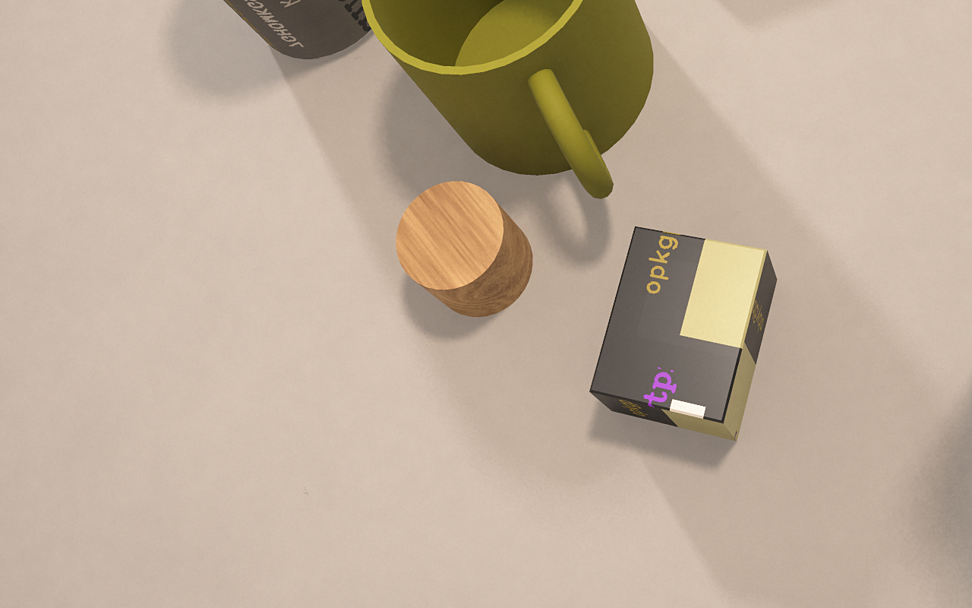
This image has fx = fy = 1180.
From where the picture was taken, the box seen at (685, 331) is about 41.0 centimeters away.
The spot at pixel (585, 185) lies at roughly 41.8 centimeters from the camera.
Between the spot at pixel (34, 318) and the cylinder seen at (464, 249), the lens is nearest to the cylinder seen at (464, 249).
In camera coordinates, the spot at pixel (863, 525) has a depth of 40.8 centimeters.
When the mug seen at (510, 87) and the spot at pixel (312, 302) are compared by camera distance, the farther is the spot at pixel (312, 302).
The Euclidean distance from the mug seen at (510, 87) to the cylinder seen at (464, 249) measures 6.6 centimeters.
